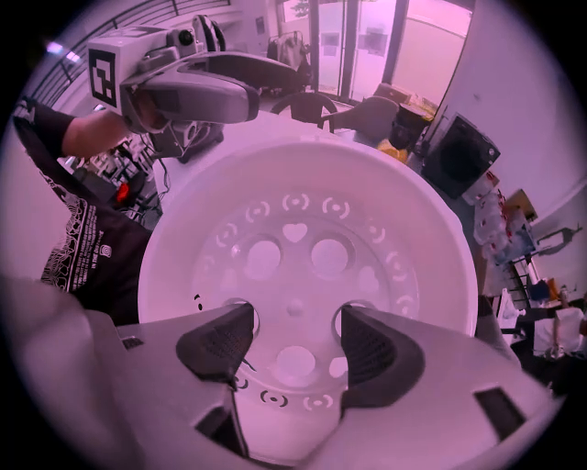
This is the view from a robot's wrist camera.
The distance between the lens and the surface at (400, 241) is 259mm.
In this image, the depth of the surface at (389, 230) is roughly 263mm.
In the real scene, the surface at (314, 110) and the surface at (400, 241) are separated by 1351mm, point to point.
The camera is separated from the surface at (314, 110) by 971mm.
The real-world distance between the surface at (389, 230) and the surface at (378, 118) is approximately 946mm.
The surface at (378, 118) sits 669mm from the camera.
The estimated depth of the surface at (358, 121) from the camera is 760mm.
